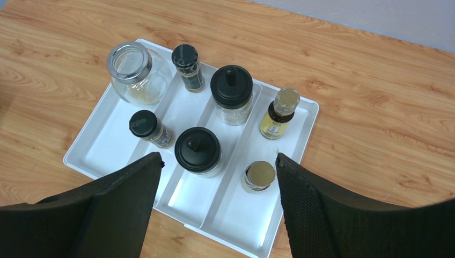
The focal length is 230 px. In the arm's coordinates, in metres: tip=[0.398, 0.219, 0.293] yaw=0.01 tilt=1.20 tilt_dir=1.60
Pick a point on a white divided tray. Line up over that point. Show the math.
White divided tray: at (234, 216)
Where the gripper would land: (230, 188)
Error right in the picture ≈ 0.007 m
Error up in the picture ≈ -0.046 m
Picture right, in the arm's axes = (cos(yaw), sin(yaw)) = (cos(0.01), sin(0.01)) = (1.000, 0.010)
Picture up, in the arm's axes = (-sin(yaw), cos(yaw)) = (-0.010, 1.000)
Move = error right × picture right + error up × picture up = 0.007 × (1.000, 0.010) + (-0.046) × (-0.010, 1.000) = (0.007, -0.046) m
Goal = tip + move = (0.398, 0.219) + (0.007, -0.046) = (0.405, 0.173) m
Length of the move = √(0.007² + (-0.046)²) = 0.047 m
Lined up before the move (within 0.02 m)? 0.047 ≥ 0.02, so no
